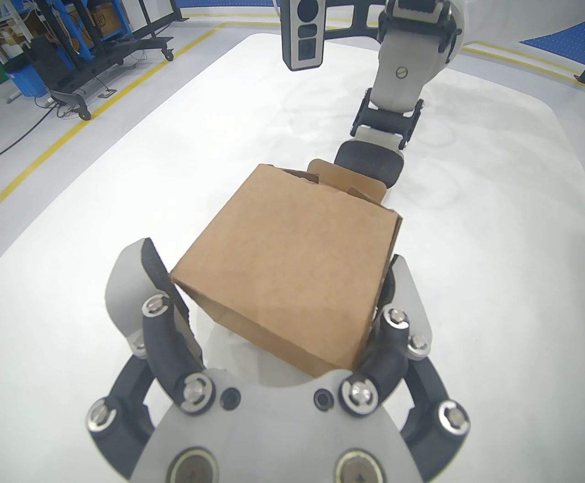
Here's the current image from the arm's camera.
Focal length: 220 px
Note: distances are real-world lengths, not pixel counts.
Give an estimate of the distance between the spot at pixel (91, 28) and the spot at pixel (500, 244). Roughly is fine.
275 cm
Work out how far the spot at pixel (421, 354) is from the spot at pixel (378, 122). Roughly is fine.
18 cm
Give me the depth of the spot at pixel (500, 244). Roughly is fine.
19 cm
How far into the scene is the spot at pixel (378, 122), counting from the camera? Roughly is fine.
18 cm
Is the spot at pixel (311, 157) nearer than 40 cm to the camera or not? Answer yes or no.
yes
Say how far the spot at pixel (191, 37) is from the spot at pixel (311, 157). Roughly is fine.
297 cm
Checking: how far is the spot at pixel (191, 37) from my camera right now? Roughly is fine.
215 cm
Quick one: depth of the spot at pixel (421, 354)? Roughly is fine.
8 cm
